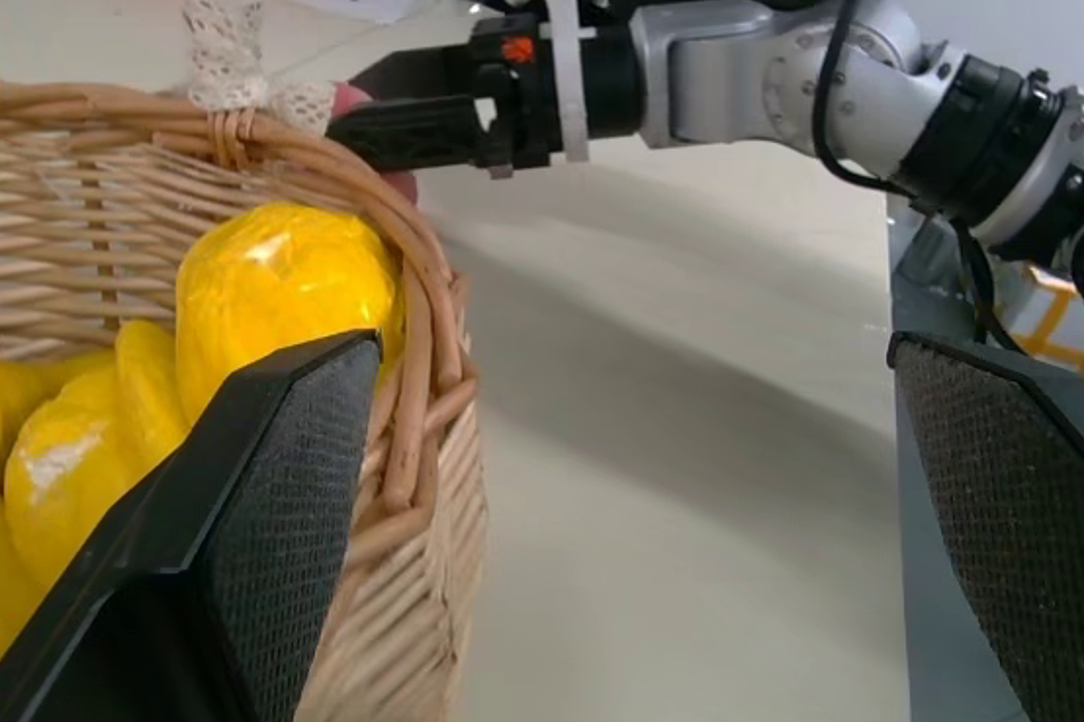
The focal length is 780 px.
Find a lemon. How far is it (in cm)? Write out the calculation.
Position in the image: (282, 276)
Endpoints: (177, 328), (393, 264)
Apparent size = sqrt((393 - 177)**2 + (328 - 264)**2) = 225 px
Actual size ~ 4.6 cm
Depth = focal length * actual size / apparent size = 780 * 4.6 / 225 = 15.9 cm
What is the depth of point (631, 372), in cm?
31.9
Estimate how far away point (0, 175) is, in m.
0.213
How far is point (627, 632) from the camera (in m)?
0.225
